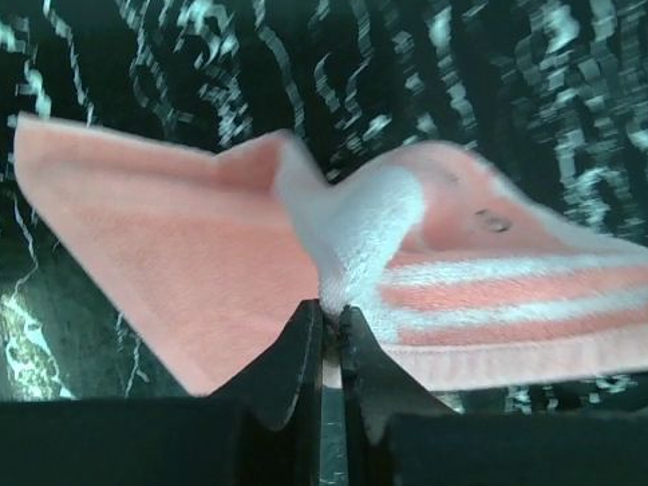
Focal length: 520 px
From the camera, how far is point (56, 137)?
About 13.3 inches from the camera.
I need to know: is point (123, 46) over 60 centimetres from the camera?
No.
